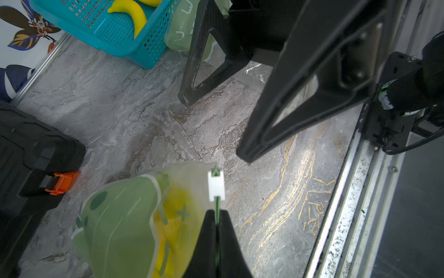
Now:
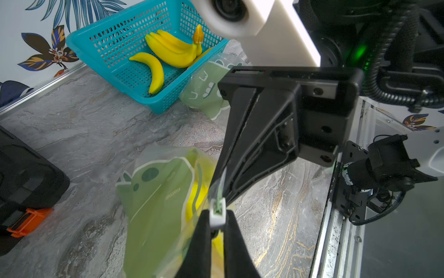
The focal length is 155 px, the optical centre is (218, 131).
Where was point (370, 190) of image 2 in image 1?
[420, 111]
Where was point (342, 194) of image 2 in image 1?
[376, 121]
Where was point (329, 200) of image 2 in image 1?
[357, 131]
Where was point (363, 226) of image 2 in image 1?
[402, 155]
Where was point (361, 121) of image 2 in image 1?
[419, 20]
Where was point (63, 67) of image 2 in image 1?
[52, 40]
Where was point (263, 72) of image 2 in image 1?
moved
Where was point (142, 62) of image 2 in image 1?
[122, 12]
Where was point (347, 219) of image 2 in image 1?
[381, 149]
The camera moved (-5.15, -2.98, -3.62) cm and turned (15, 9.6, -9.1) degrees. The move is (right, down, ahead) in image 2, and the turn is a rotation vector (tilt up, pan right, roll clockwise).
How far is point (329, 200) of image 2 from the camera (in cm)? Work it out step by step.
Match in image 1: (357, 131)
Lens distortion: small
With the camera's turn undone = (357, 131) rotated by (-15, -9.6, 9.1) degrees = (317, 189)
Parallax in x = 317 - 329 = -12 px
Pixels from centre = 317 - 218 = 99 px
Depth = (focal length · move right - pixels from centre · move ahead) / parallax = (155 · (-5.15) - 99 · (-3.62)) / (-12) = (-798.25 - (-358.38)) / (-12) = -439.87 / (-12) = 36.7 cm
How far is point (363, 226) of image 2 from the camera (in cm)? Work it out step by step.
Match in image 1: (402, 155)
Lens distortion: small, but non-square pixels can throw off triangulation
Depth ≈ 35.6 cm
